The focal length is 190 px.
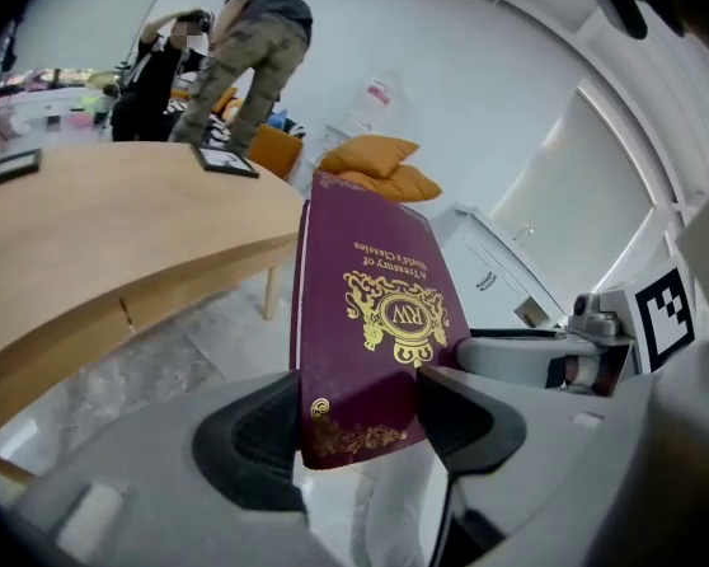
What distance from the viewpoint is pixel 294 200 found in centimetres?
50.1

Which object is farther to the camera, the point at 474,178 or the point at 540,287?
the point at 474,178

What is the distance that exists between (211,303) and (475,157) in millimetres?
1774

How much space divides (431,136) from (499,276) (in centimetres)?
107.0

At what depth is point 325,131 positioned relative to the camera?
1.195 meters

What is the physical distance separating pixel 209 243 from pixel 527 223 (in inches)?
74.55

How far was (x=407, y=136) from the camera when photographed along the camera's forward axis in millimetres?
1166

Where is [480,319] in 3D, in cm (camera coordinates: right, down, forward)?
(78.4, 22.9, 105.9)

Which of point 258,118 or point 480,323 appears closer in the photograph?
point 258,118

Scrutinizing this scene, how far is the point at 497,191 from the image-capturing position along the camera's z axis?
1.127m

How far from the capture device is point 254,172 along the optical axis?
47.0cm

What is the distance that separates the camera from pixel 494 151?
1.025 m

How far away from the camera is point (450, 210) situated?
1262mm

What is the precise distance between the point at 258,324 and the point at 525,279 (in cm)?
136.3

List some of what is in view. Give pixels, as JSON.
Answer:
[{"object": "person", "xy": [243, 51]}]

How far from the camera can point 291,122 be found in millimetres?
1401

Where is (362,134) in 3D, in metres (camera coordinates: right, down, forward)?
(0.049, -1.039, 1.141)

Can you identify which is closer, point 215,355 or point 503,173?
point 215,355
